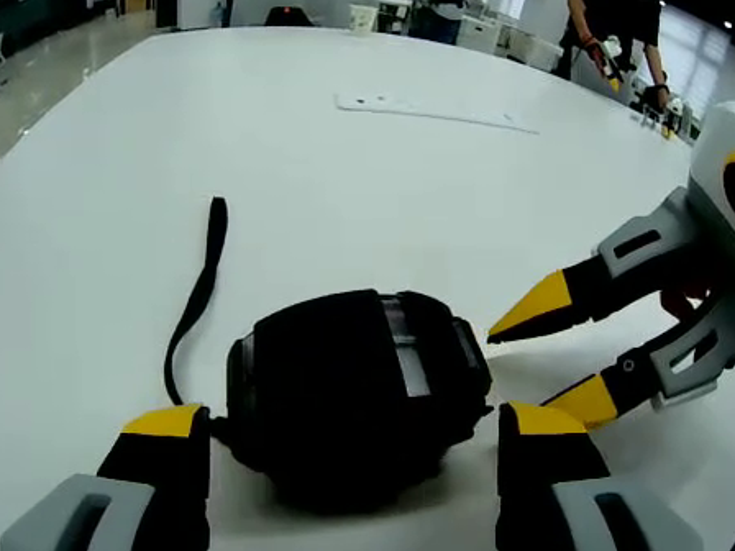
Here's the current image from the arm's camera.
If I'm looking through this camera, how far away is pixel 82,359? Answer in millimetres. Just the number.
143
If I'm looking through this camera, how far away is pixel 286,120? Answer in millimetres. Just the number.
347
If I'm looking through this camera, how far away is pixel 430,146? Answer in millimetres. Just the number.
352
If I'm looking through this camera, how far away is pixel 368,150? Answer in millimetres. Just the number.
326
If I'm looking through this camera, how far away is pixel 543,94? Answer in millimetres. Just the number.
685
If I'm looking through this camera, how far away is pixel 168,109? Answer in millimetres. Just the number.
342
